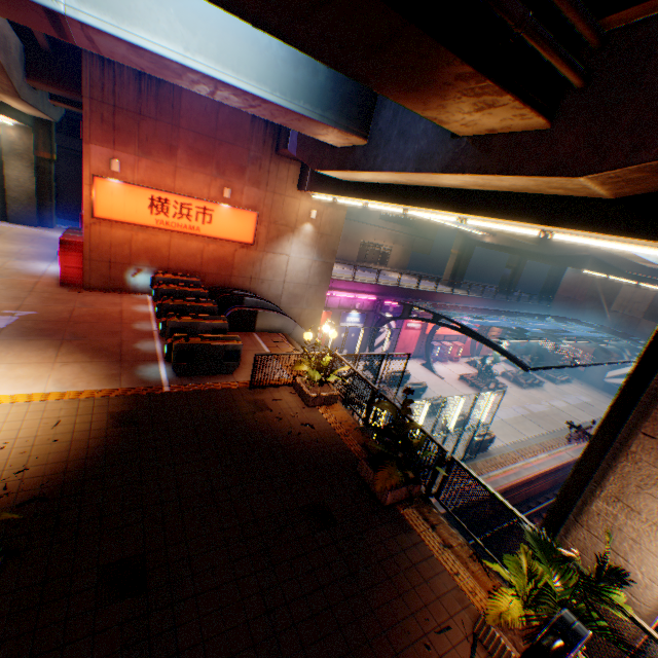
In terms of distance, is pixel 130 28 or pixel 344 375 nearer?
pixel 130 28

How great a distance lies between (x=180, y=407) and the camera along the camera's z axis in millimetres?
8367

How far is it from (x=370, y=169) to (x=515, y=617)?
33.5 ft

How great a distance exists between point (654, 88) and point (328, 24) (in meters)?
4.53

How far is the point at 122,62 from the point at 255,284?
35.6 feet

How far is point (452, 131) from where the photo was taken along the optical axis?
711 cm

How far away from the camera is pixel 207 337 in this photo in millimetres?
9844

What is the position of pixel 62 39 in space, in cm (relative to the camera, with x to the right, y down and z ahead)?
(-604, -656, 745)

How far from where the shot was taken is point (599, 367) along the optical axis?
39.2 m

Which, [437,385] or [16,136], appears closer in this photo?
[16,136]

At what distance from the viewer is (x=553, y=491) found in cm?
2070

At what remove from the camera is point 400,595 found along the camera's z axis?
528cm

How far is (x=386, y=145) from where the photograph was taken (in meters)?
9.15

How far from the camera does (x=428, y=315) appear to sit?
3250cm

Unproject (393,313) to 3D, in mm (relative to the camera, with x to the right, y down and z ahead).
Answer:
(5865, -1455, 30031)

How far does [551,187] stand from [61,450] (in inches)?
420

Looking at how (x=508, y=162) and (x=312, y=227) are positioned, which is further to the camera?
(x=312, y=227)

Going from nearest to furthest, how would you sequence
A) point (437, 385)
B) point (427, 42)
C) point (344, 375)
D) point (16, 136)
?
point (427, 42)
point (344, 375)
point (16, 136)
point (437, 385)

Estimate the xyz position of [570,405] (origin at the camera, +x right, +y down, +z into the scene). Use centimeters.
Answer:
(2336, 742, 3188)

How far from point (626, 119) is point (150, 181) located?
50.4 feet

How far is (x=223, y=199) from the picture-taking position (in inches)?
615

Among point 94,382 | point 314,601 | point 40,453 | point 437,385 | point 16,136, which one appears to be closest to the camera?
point 314,601

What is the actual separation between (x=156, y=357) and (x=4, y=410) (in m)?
3.82
